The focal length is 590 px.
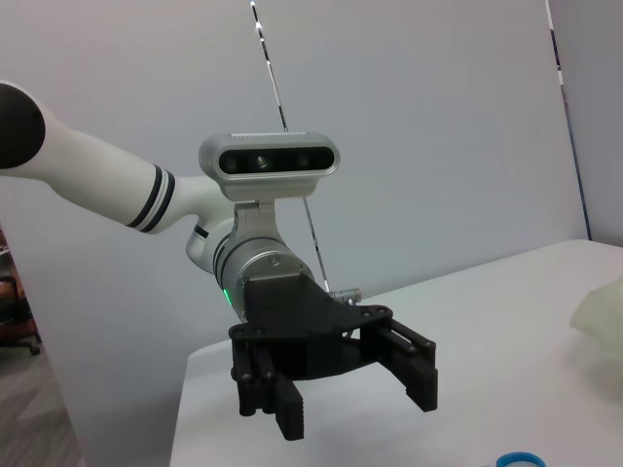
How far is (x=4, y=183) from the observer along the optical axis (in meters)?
0.762

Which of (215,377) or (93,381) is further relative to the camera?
(93,381)

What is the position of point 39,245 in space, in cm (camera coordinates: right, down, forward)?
(-36.7, 1.4, 78.4)

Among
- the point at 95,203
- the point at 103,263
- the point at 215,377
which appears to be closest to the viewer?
the point at 95,203

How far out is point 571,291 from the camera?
2.255ft

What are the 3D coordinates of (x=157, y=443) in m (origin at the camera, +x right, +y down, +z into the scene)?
(-0.230, 0.299, 0.851)

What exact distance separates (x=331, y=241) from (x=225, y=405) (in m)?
0.317

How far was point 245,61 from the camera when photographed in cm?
79.3

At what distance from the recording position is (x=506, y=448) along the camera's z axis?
16.42 inches

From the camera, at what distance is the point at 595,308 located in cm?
48.8

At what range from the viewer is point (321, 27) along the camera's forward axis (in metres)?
0.800

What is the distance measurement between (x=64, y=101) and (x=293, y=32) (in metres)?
0.311

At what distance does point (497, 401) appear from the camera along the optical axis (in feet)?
1.584

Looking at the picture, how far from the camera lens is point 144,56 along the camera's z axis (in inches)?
30.42

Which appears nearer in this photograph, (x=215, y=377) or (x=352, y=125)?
(x=215, y=377)

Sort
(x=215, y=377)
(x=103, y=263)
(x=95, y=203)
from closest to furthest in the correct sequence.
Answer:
(x=95, y=203), (x=215, y=377), (x=103, y=263)

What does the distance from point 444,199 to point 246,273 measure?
0.537 metres

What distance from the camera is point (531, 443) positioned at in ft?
1.366

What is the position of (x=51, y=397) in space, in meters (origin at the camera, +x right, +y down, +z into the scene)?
(-1.259, 0.767, 2.808)

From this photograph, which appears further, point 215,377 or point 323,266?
point 323,266

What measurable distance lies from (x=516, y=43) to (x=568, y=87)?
3.80 inches

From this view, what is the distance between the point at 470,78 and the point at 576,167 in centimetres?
21.0

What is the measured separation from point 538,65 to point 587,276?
319 mm
